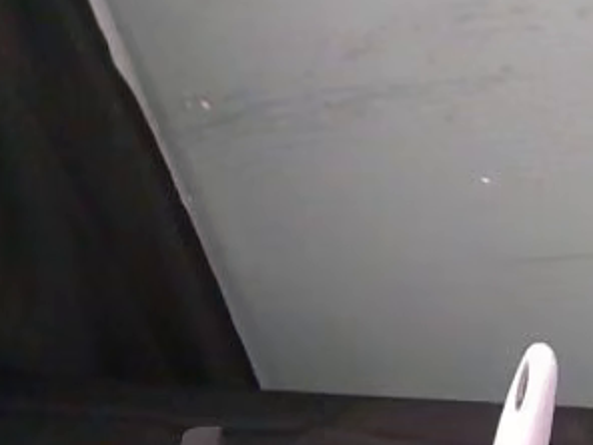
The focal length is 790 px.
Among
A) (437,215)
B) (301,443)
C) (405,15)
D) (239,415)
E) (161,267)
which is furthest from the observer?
(161,267)

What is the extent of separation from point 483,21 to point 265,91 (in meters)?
0.276

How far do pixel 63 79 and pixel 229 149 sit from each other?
0.710ft

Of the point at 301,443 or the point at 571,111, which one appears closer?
the point at 301,443

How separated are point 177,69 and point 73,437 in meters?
0.461

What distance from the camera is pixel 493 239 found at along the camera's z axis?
802 millimetres

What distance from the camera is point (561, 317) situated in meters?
0.798

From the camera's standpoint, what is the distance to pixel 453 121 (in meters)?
0.768

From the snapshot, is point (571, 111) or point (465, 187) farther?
point (465, 187)

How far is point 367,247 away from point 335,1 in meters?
0.281

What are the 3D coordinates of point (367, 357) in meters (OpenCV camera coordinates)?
(0.087, 0.163, 0.976)

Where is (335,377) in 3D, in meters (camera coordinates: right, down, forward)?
(0.051, 0.197, 1.024)

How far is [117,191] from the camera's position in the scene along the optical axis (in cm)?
98.3

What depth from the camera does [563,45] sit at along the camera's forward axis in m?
0.674

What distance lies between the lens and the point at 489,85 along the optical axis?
2.396 feet

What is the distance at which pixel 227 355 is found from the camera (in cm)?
104.6

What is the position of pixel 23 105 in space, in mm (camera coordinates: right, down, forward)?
(-324, -140, 940)

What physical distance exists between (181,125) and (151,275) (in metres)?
0.193

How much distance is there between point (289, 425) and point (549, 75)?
0.385 meters

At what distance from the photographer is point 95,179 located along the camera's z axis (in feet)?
3.214

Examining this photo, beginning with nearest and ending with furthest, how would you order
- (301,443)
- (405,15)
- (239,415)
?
(301,443)
(239,415)
(405,15)

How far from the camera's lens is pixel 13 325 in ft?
3.199

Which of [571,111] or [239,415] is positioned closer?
[239,415]
